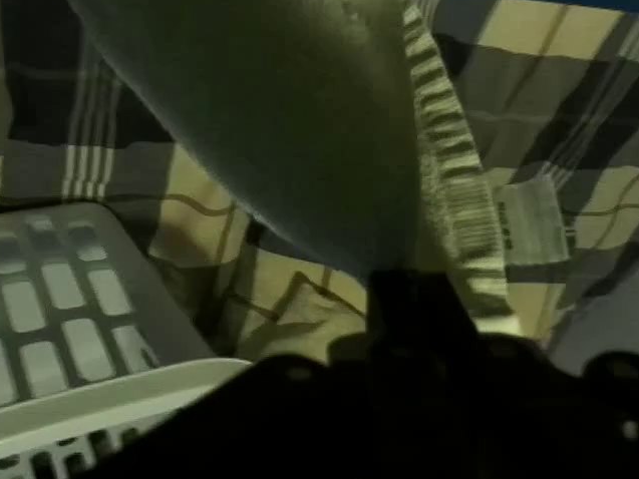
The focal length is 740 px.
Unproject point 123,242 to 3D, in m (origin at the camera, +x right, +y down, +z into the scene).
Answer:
(-0.170, 0.002, 0.628)

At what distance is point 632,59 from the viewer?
0.815 meters

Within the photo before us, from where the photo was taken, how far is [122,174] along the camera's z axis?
65.1 centimetres

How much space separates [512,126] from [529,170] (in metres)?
0.106

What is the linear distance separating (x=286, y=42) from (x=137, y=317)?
1.387 feet

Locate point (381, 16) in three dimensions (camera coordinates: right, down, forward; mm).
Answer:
(13, -48, 157)

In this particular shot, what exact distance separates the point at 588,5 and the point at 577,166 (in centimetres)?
27.2

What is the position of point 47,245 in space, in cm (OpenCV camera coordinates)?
(-22.5, 0.5, 59.7)

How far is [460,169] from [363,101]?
0.030 meters

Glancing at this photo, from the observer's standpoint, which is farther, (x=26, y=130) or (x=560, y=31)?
(x=560, y=31)

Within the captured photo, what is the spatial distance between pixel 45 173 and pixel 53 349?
0.177 meters

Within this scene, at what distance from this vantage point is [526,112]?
0.807 metres

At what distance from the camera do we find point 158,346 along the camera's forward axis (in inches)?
20.64

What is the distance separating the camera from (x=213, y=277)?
811 mm

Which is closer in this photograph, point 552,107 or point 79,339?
point 79,339

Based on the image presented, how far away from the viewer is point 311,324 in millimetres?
855

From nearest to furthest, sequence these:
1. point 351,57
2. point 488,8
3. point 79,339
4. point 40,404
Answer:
point 351,57
point 40,404
point 79,339
point 488,8

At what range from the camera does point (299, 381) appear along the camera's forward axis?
11.9cm

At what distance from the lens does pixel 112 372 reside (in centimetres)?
49.1

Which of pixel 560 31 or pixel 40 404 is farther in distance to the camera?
pixel 560 31

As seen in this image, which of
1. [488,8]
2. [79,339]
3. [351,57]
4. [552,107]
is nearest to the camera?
[351,57]

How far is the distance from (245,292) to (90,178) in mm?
254

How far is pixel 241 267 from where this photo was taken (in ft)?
2.682
